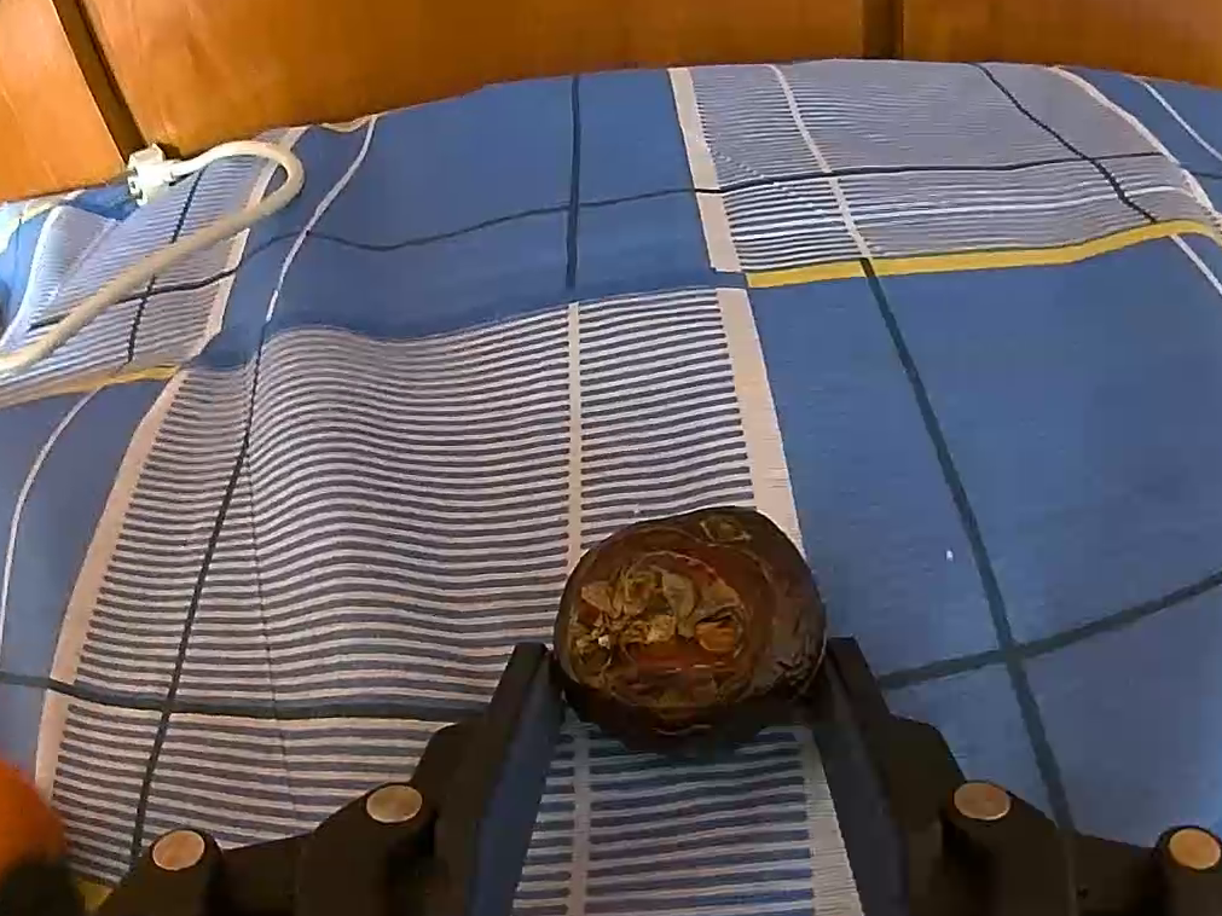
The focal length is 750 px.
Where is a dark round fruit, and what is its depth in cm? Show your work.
Pixel: (693, 620)
Edge pixels: (562, 669), (819, 595)
Apparent span = √((819 - 562)² + (669 - 595)²) = 267 px
Actual span ≈ 4.1 cm
Depth = focal length × actual span / apparent span = 750 × 4.1 / 267 = 11.5 cm
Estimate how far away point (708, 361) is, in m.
0.170
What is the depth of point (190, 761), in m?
0.116
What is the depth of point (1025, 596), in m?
0.123
